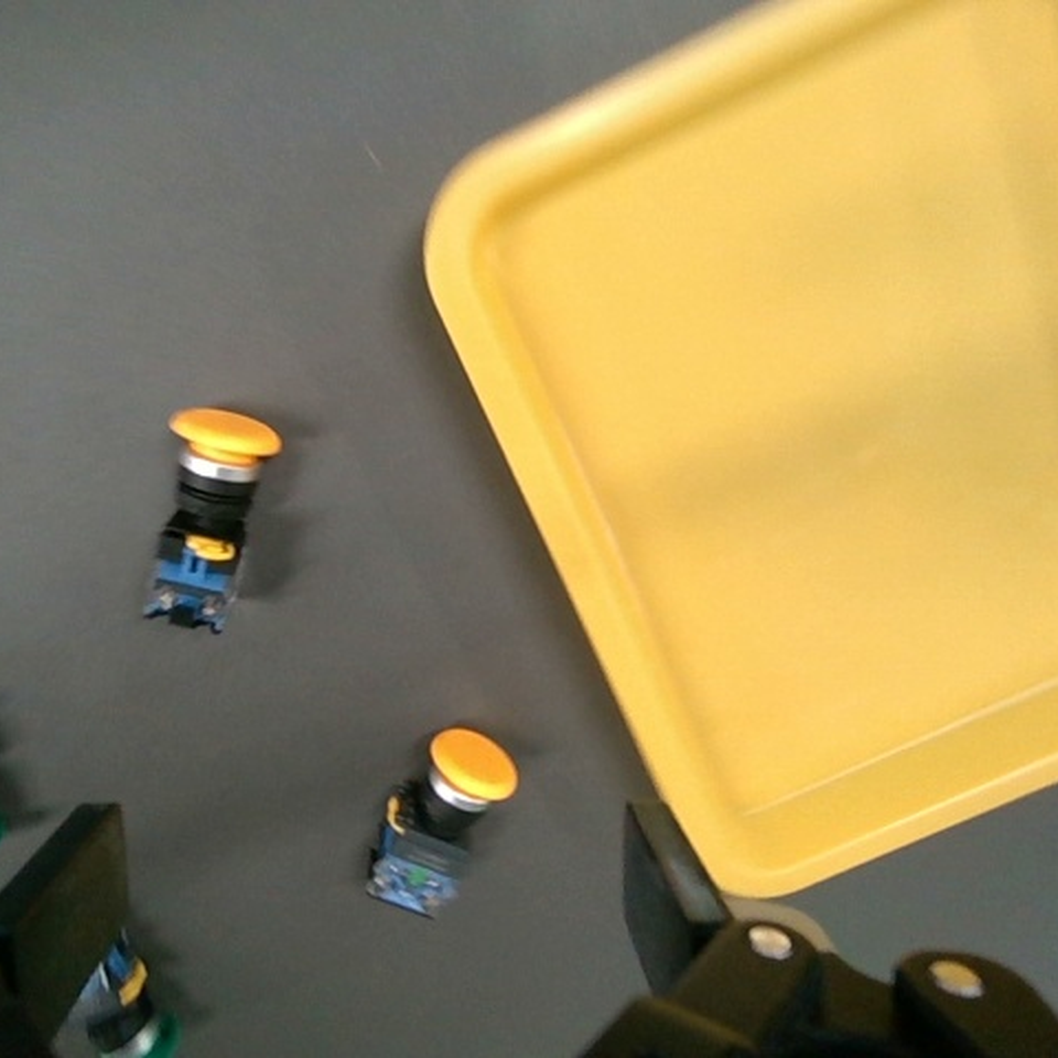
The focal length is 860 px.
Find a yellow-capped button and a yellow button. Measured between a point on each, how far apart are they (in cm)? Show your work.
Yellow-capped button: pixel (234, 439), depth: about 30.5 cm
Yellow button: pixel (468, 759), depth: about 35.7 cm
Offset across the image: about 15.5 cm
Depth offset = 35.7 - 30.5 = 5.2 cm
Distance = sqrt(offset across the image^2 + depth offset^2) = sqrt(15.5^2 + 5.2^2) = 16.3 cm
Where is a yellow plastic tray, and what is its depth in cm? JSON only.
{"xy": [772, 298], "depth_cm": 32.2}
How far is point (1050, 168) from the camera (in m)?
0.313
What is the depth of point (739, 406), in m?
0.335
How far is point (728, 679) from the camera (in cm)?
37.3
